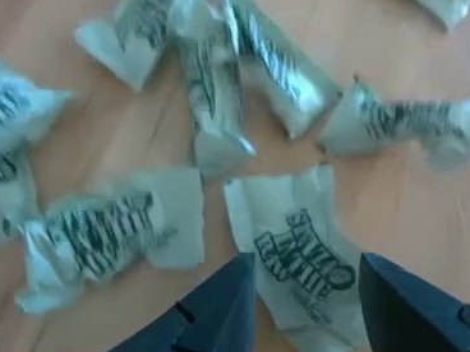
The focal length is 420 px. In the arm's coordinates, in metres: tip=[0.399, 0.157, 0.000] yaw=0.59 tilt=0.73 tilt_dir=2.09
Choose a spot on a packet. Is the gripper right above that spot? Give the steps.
Packet: at (286, 231)
Spot straight below the gripper: (316, 278)
Gap right in the image: about -0.008 m
Gap up in the image: about 0.014 m
Image right, in the arm's axes = (cos(yaw), sin(yaw)) = (cos(0.59), sin(0.59)) = (0.831, 0.556)
Image up, in the arm's axes = (-sin(yaw), cos(yaw)) = (-0.556, 0.831)
Move = gap right * image right + gap up * image up = -0.008 * (0.831, 0.556) + 0.014 * (-0.556, 0.831) = (-0.014, 0.007) m
Goal = tip + move = (0.399, 0.157) + (-0.014, 0.007) = (0.385, 0.164) m
Distance to move = sqrt((-0.014)^2 + 0.007^2) = 0.016 m
Lined up (within 0.02 m)? 0.016 < 0.02, so yes
